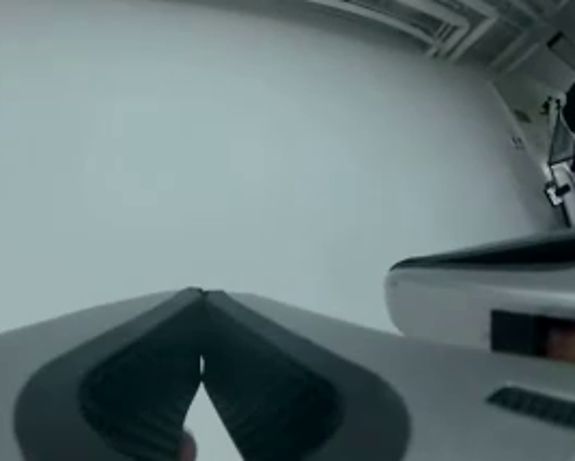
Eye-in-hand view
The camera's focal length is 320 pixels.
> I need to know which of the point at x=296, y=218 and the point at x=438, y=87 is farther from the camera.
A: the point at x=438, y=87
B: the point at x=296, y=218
A
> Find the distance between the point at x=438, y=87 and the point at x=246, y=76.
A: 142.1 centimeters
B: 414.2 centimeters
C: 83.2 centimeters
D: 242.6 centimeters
A
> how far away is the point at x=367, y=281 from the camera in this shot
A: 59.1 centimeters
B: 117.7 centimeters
B
